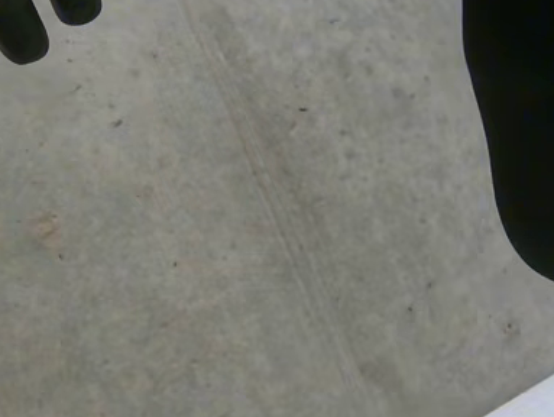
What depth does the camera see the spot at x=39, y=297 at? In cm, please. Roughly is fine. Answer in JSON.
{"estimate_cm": 61}
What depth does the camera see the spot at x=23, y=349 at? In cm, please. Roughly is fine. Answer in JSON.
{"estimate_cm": 60}
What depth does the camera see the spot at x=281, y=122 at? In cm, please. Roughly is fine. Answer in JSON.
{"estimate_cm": 69}
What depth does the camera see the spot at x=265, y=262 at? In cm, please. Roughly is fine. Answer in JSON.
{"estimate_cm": 68}
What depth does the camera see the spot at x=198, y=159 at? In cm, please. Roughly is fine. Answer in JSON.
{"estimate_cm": 66}
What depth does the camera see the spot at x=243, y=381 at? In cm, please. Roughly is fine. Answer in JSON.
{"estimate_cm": 67}
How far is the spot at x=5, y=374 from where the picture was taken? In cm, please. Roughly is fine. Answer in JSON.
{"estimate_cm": 59}
